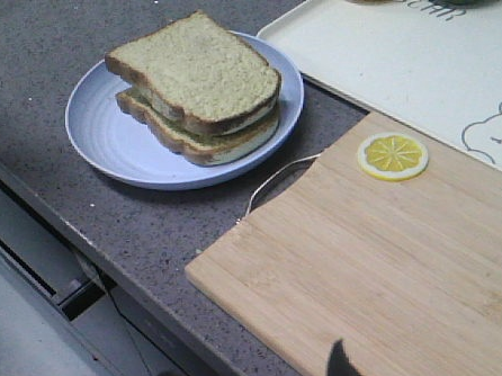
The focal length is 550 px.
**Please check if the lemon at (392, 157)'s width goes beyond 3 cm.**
yes

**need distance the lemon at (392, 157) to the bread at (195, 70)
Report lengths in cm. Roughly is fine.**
19

